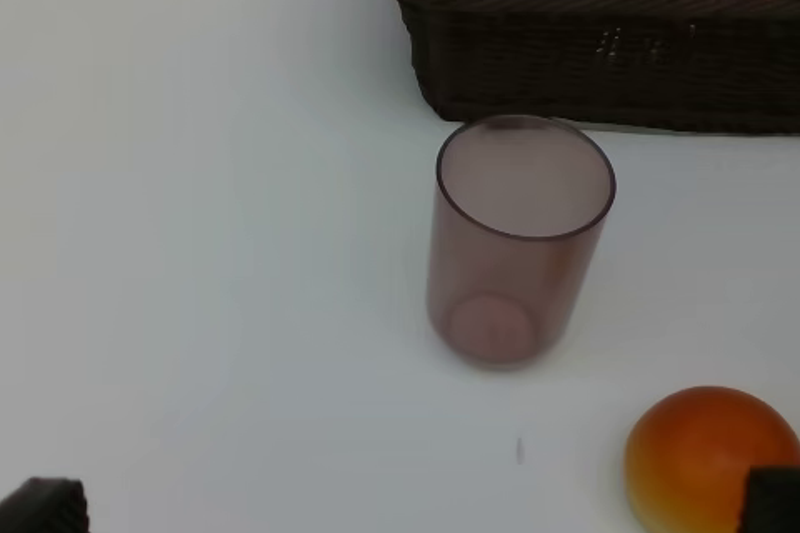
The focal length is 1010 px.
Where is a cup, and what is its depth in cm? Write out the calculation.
Location: (527, 185)
Endpoints: (512, 365), (530, 116)
Size in the image = sqrt((530 - 512)**2 + (365 - 116)**2) = 250 px
Real size ~ 10.9 cm
Depth = focal length * real size / size in the image = 1010 * 10.9 / 250 = 44.0 cm
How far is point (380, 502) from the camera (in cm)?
41.4
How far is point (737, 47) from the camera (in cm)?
49.3
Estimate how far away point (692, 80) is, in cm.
51.8
